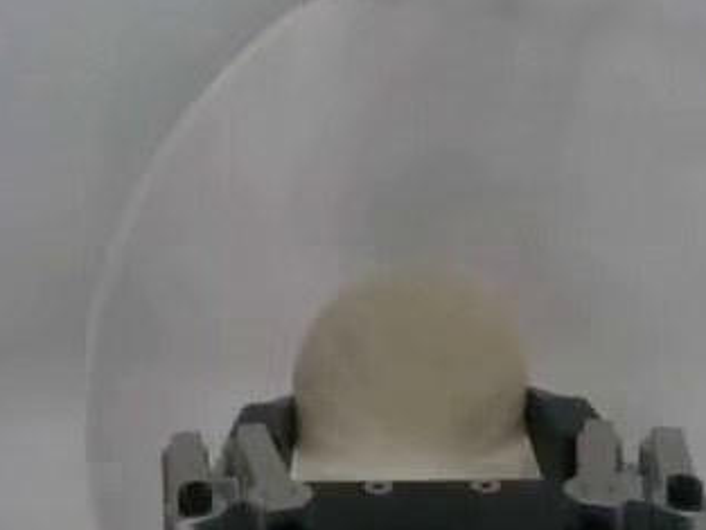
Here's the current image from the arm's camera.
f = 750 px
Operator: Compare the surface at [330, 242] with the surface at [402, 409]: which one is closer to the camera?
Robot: The surface at [402, 409].
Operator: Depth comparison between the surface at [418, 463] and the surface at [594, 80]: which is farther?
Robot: The surface at [594, 80].
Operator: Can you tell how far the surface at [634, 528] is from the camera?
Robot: Roughly 154 mm.
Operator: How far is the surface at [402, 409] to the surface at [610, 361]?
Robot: Roughly 99 mm.
